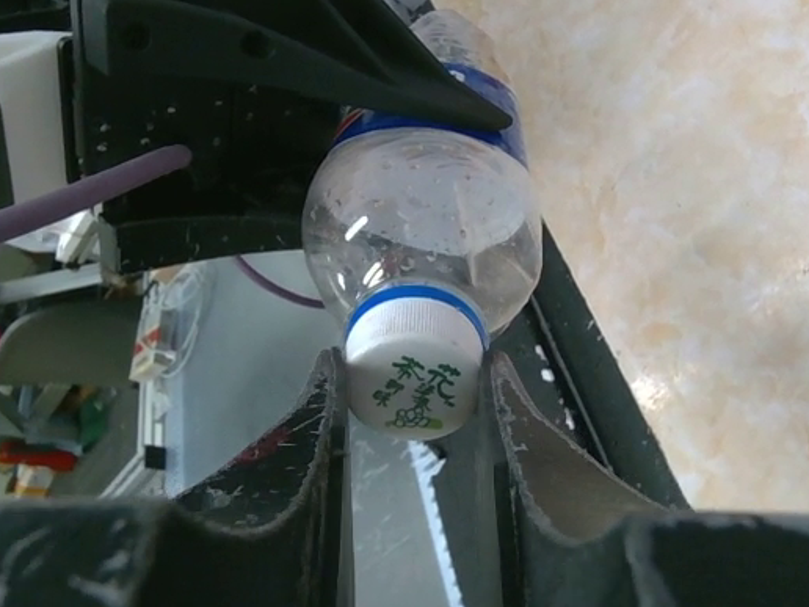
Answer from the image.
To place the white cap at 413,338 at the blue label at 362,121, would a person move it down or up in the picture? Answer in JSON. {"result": "up"}
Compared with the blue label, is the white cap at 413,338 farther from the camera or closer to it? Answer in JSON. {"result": "closer"}
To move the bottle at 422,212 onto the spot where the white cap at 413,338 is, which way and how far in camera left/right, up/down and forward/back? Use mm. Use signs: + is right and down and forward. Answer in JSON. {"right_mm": 0, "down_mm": 28, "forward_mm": -50}
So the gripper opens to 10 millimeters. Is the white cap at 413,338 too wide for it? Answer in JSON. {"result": true}
